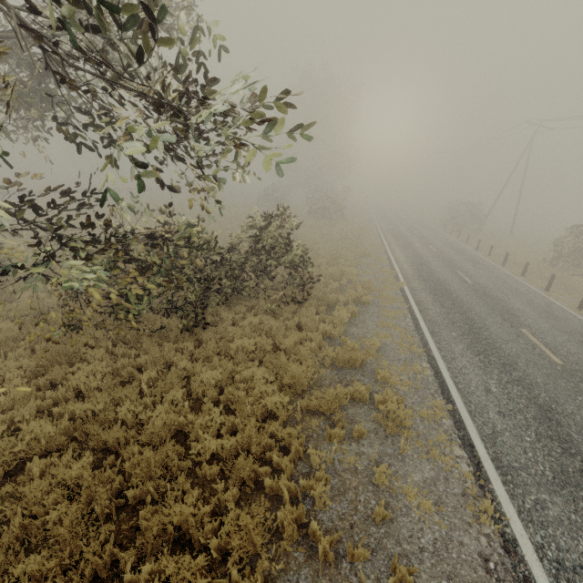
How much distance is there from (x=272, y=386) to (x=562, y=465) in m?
5.74

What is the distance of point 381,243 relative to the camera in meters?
24.5

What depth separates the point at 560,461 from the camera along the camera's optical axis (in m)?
5.57

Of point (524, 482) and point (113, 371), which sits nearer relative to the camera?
point (524, 482)

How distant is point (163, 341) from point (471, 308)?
1195 centimetres

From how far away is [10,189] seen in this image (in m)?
33.3

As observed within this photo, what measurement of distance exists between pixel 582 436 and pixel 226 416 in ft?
24.6

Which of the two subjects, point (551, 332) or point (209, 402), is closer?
point (209, 402)

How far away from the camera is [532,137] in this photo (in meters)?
30.9

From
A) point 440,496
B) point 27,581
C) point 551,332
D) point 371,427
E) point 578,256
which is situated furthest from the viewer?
point 578,256

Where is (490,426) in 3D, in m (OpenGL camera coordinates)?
(4.30, -2.93, -6.30)

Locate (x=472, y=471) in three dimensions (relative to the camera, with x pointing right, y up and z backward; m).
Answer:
(3.38, -3.36, -5.44)

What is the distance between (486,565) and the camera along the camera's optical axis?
13.5 feet

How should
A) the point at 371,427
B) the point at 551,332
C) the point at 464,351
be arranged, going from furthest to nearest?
the point at 551,332, the point at 464,351, the point at 371,427

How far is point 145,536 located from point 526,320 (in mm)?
13846

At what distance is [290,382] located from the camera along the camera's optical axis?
7.00 metres

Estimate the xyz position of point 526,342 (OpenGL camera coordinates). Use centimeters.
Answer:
(793, -171, -985)

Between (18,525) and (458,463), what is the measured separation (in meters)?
7.13

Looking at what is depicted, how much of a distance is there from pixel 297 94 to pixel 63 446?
6.81 meters

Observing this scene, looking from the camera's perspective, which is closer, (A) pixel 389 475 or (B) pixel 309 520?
(B) pixel 309 520

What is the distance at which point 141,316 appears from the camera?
908 centimetres

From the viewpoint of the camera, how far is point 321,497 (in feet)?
15.8

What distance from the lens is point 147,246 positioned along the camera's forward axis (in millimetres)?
7098
